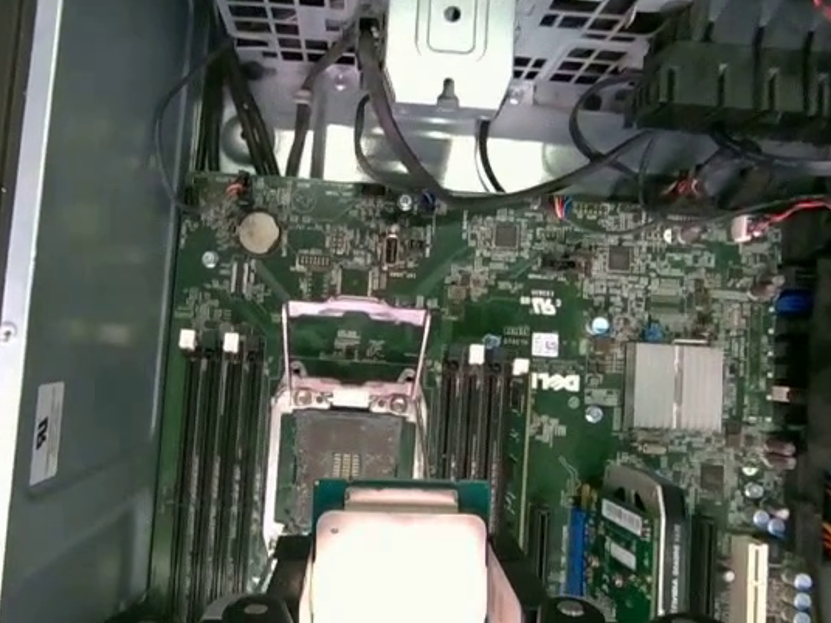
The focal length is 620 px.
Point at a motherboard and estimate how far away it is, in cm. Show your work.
Pixel: (558, 354)
Edge pixels: (163, 395), (771, 427)
Apparent span = sqrt((771 - 163)^2 + (427 - 395)^2) = 609 px
Real span: about 30.2 cm
Depth = focal length * real span / apparent span = 620 * 30.2 / 609 = 30.7 cm
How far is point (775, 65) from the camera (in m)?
0.24
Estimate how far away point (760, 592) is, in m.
0.29
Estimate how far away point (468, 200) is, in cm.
29.5
